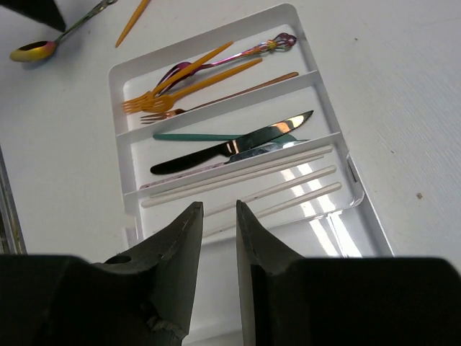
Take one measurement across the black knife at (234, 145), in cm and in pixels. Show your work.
Actual size ~ 20.3 cm
Opposite edges: (154, 174), (306, 120)
Size in the image = sqrt((306 - 154)**2 + (174 - 120)**2) = 161 px
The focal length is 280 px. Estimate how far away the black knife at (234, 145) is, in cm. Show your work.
Distance from the camera = focal length * actual size / size in the image = 280 * 20.3 / 161 = 35.3 cm
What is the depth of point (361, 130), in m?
0.331
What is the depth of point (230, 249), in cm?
33.2
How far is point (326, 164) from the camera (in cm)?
32.8
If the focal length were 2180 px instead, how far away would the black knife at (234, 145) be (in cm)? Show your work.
Distance from the camera = focal length * actual size / size in the image = 2180 * 20.3 / 161 = 274.9 cm
